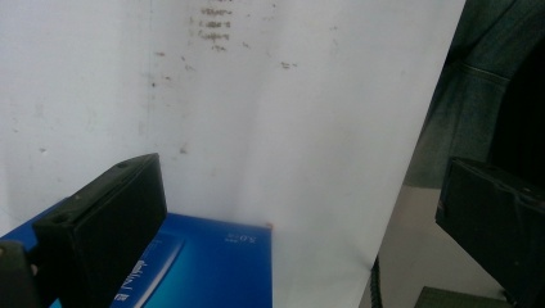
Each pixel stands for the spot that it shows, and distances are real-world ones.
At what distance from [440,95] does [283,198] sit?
0.341 meters

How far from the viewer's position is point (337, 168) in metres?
0.322

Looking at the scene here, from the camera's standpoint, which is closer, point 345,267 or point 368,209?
point 368,209

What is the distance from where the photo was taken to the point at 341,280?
0.374m

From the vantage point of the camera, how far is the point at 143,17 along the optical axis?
0.879ft

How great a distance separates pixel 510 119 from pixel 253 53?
1.308 ft

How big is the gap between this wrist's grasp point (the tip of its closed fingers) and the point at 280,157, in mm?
203

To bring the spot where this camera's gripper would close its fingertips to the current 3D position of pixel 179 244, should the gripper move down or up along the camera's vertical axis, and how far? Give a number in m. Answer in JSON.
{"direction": "down", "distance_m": 0.085}

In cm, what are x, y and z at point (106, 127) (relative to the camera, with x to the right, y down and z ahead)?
(-18.1, -2.9, 30.1)

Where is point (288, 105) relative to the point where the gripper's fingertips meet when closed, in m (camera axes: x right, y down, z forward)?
(0.007, -0.059, 0.185)

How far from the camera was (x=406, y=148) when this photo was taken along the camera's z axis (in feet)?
1.039

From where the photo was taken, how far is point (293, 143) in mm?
311

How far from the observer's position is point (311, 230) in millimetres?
348

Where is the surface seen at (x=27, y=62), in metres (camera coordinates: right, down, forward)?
(-0.246, -0.093, 0.278)

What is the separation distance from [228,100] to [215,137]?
44 millimetres

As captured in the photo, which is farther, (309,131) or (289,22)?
(309,131)

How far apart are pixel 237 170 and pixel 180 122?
0.081 meters

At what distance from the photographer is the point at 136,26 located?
27.0 cm

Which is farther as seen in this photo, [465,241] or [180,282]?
[180,282]

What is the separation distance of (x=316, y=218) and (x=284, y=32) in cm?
21.5

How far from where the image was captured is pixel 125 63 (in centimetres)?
28.1

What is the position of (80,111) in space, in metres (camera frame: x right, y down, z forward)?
(-0.205, -0.046, 0.295)

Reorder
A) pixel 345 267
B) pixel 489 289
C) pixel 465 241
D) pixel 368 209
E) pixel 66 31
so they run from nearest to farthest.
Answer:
1. pixel 465 241
2. pixel 66 31
3. pixel 368 209
4. pixel 345 267
5. pixel 489 289

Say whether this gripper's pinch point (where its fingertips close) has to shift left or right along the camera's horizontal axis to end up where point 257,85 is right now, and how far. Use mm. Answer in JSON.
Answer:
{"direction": "left", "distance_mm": 25}

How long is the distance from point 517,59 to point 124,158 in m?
0.539

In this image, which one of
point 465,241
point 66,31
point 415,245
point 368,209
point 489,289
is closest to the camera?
point 465,241

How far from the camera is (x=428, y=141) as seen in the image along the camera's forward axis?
0.486 m
